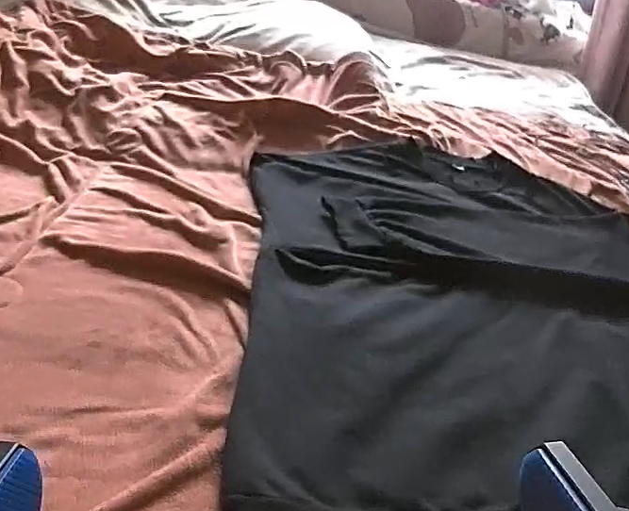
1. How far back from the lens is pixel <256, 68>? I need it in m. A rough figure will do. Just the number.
1.07
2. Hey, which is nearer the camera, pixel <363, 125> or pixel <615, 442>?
pixel <615, 442>
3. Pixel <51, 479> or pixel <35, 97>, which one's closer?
pixel <51, 479>
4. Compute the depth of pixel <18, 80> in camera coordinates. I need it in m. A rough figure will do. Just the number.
0.75
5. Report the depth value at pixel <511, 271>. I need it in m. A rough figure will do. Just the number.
0.61
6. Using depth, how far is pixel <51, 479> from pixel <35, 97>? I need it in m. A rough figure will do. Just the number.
0.65
